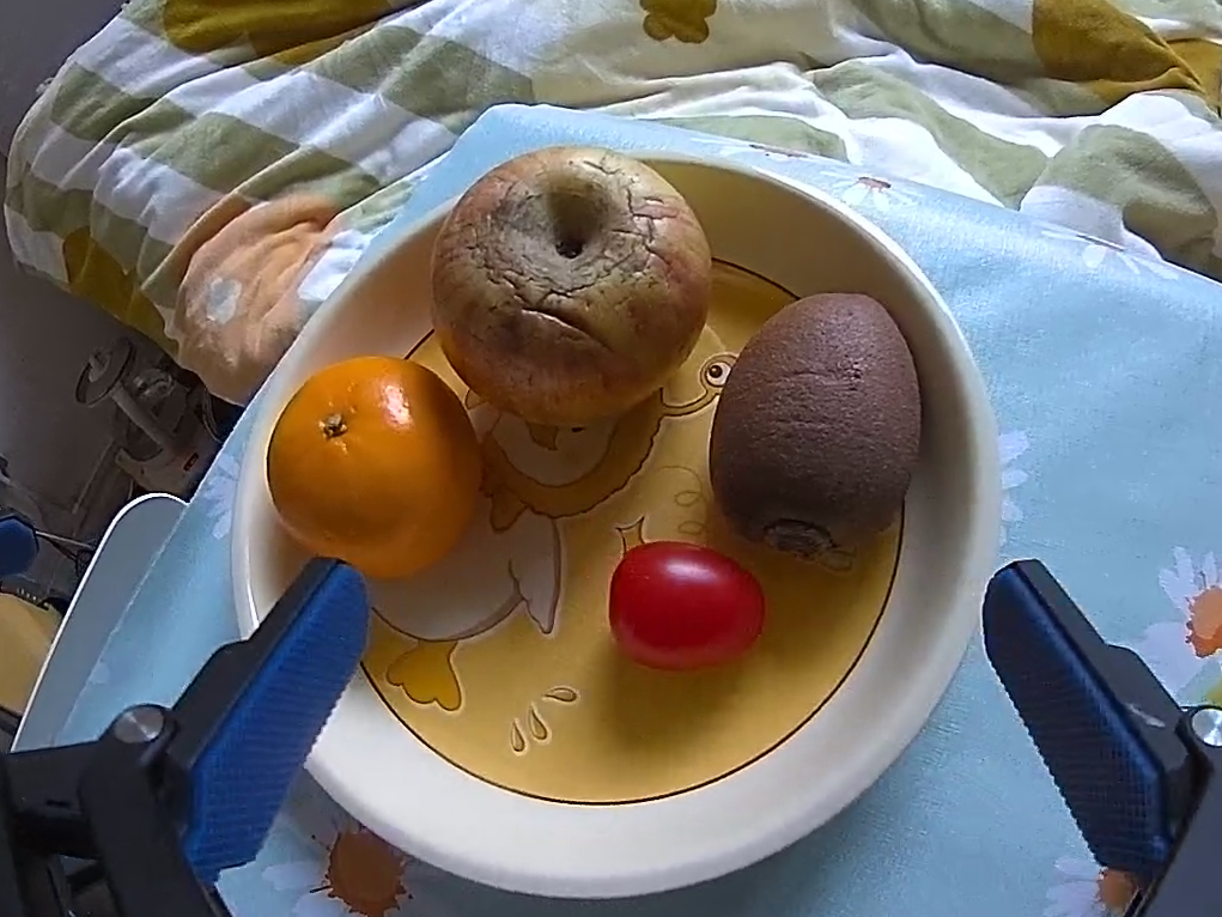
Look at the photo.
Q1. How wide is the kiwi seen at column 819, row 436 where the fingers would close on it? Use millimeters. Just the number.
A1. 48

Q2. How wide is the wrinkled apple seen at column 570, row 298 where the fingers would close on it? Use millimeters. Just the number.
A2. 68

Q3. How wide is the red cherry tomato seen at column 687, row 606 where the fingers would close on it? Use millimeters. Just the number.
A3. 35

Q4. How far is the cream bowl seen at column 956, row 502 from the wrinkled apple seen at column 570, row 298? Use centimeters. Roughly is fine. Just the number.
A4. 10

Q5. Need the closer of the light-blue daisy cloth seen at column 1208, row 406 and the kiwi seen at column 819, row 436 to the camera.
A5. kiwi

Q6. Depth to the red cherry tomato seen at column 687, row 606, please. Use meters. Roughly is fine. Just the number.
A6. 0.15

